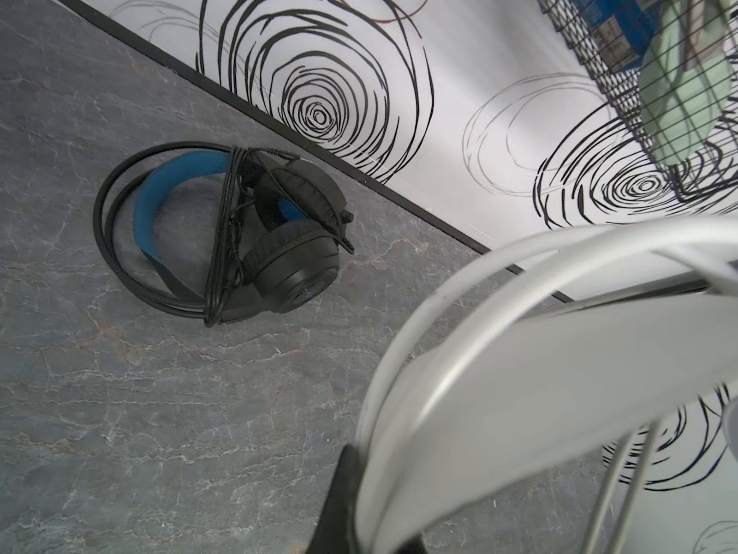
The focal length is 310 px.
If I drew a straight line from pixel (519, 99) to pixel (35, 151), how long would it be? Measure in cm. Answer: Roughly 52.0 cm.
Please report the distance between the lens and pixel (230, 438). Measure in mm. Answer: Roughly 290 mm.
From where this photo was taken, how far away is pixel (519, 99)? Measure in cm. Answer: Roughly 40.1 cm.
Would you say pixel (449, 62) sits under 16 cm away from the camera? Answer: No.
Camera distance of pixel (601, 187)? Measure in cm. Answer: Roughly 49.3 cm.
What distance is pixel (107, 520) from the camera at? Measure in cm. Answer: Roughly 23.1 cm.
